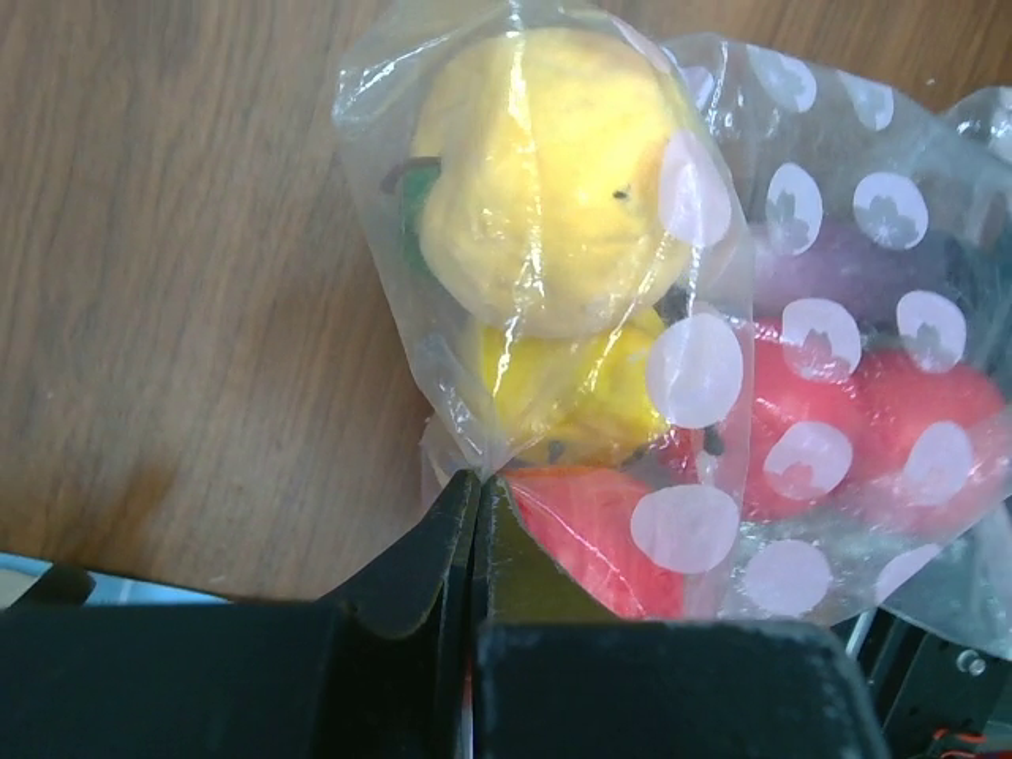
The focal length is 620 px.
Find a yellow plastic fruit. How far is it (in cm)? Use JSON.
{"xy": [571, 402], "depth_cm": 15.2}
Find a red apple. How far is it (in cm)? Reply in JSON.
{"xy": [928, 473], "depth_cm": 20.6}
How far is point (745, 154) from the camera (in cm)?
21.3
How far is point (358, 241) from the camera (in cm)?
23.3
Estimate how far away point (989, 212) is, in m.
0.242
